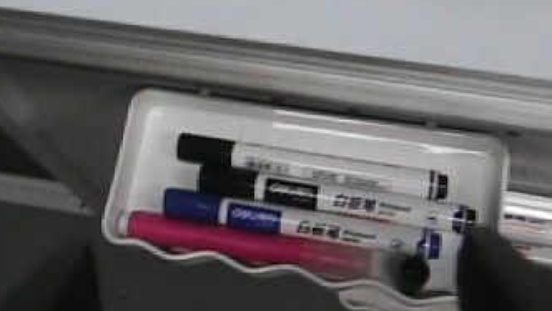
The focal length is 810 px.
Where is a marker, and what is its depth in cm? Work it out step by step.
Location: (414, 182)
Endpoints: (177, 147), (448, 187)
Span in pixels = sqrt((448 - 177)^2 + (187 - 147)^2) = 274 px
True span: about 14.4 cm
Depth = focal length * true span / span in pixels = 810 * 14.4 / 274 = 42.6 cm
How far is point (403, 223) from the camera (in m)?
0.41
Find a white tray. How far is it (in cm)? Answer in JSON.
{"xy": [474, 160], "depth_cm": 41.6}
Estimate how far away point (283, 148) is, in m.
0.43
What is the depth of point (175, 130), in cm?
44.1
